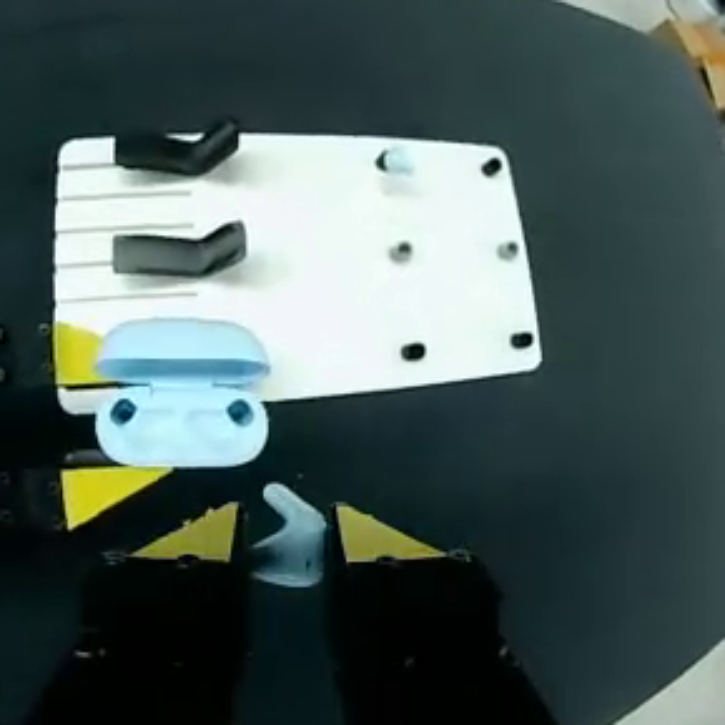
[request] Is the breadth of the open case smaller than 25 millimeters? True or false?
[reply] false
